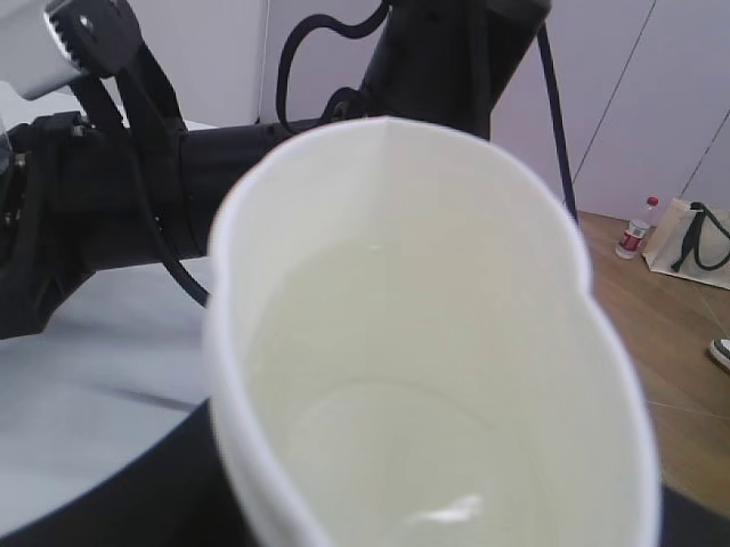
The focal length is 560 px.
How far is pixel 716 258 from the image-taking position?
1980 mm

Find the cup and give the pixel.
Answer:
(422,342)

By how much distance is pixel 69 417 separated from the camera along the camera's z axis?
227 millimetres

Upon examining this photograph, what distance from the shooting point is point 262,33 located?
5.794 ft

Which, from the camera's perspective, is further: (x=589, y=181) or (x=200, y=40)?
(x=589, y=181)

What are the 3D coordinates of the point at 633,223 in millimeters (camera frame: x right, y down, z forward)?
(963, -112, 2029)

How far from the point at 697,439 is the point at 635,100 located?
116.3cm

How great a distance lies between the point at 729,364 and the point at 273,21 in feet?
5.63

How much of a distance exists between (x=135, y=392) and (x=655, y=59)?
2095 mm

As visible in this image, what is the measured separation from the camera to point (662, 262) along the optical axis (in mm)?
2001

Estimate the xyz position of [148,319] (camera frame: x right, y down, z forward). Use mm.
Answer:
(-107, 32, 279)

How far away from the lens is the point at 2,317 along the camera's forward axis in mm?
217

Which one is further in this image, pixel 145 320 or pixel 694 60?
pixel 694 60

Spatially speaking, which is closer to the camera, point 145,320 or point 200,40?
point 145,320

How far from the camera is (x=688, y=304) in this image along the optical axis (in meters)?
1.87

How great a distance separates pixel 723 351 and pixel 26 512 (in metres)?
1.86

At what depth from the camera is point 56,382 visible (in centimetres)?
24.0

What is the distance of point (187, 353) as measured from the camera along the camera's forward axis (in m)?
0.27
